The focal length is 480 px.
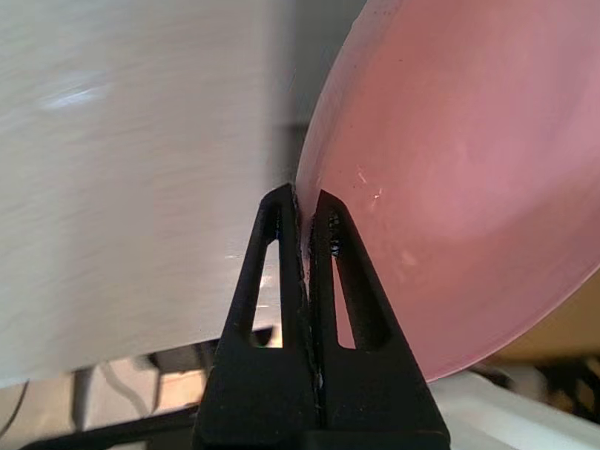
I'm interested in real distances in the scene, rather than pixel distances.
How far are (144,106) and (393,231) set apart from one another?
0.18 meters

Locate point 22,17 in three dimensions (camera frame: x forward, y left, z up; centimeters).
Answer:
(24.0, 14.5, 10.9)

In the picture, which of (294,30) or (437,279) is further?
(294,30)

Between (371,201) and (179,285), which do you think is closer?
(371,201)

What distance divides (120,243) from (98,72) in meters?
0.11

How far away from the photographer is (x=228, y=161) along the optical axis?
329 millimetres

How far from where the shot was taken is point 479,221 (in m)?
0.21

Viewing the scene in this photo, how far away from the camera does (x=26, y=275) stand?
0.945ft

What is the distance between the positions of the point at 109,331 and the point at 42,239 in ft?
0.27

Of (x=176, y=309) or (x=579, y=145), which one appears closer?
(x=579, y=145)

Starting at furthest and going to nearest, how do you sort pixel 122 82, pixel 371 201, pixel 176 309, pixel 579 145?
pixel 176 309, pixel 122 82, pixel 579 145, pixel 371 201

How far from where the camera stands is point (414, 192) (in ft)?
0.61

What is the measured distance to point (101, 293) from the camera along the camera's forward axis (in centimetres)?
31.6

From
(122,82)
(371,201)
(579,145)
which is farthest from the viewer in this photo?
(122,82)

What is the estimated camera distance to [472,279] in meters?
0.22

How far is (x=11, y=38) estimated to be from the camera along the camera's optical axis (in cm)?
24.1

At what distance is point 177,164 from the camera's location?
1.022 ft

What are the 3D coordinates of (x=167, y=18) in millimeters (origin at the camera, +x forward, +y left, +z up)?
(277, 77, 121)

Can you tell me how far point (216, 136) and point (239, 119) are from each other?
19 mm

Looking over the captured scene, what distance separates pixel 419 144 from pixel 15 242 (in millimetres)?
239

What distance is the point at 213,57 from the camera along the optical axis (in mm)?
299

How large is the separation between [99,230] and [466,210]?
0.22m

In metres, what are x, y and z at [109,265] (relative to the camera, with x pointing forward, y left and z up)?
(0.312, 0.126, -0.026)
